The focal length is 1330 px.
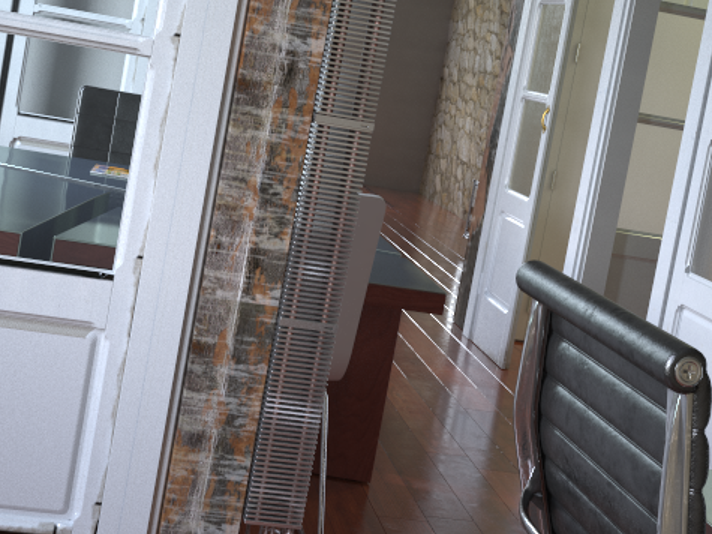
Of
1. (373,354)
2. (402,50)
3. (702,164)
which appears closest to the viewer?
(373,354)

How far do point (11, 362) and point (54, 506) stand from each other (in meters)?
0.30

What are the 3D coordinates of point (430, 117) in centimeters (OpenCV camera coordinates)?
(71, -141, 1248)

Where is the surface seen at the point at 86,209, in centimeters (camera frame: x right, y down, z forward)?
(-51, -11, 251)

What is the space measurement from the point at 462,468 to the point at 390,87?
8.45 meters

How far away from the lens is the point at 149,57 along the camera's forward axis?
2.48 meters

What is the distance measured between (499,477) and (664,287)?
0.79m

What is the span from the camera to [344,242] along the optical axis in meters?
2.56

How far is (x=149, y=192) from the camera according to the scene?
251 centimetres

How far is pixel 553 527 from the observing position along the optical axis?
162cm

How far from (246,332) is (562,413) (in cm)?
116

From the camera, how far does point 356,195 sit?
2533 mm

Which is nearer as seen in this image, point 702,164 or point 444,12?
point 702,164

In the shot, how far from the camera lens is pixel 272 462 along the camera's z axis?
261cm

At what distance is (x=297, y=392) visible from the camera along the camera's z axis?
2589 mm

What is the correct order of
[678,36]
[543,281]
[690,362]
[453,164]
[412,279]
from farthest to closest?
[453,164] > [678,36] > [412,279] > [543,281] > [690,362]

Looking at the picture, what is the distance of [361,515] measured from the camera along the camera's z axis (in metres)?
3.65

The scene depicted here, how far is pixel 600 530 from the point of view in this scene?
1434mm

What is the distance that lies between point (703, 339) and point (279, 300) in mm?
1843

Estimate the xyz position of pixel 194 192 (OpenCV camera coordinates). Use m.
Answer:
(-0.31, -0.14, 2.51)

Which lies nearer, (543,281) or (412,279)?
(543,281)

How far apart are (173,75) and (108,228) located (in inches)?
12.4

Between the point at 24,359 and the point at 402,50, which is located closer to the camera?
the point at 24,359
